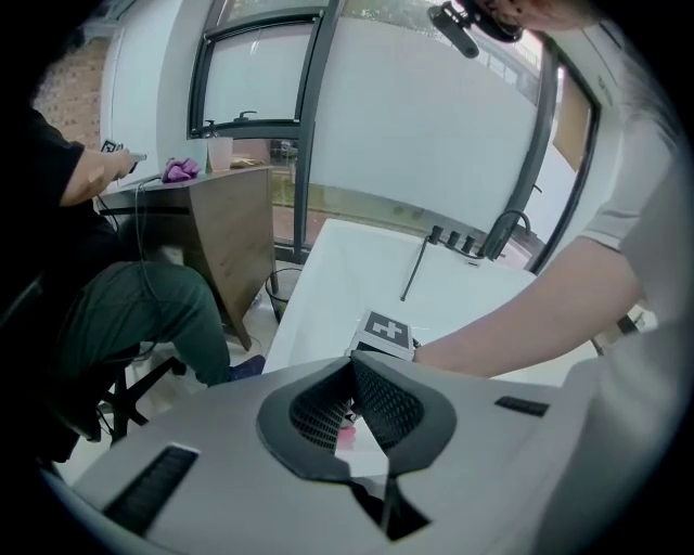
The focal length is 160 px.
Let me know how far beyond the surface at (205, 242) the surface at (342, 207) sits along the viewing direction. Report lengths in centimeters. Tell me briefly.
The gap is 57.8 cm.
Let me know how far beyond the surface at (230, 175) the surface at (385, 214) sits along the viewing direction. Report lengths in centimeters. Tell me briefly.
The gap is 56.6 cm.
Estimate the camera's range to the surface at (377, 267). Report lengths in centimeters. Tell me briefly.
Close to 62.6 cm.
how far away is the surface at (454, 239) from the camera in this shot
Report lengths in centimeters. Tell me briefly.
56.5 cm, roughly.
i need the depth for the surface at (233, 343)
Report lengths in centimeters. Tell me briefly.
Maybe 64.6 cm.
How far is the surface at (454, 239) to the surface at (377, 267), in centimeters? Tell me briefly.
~32.9 cm
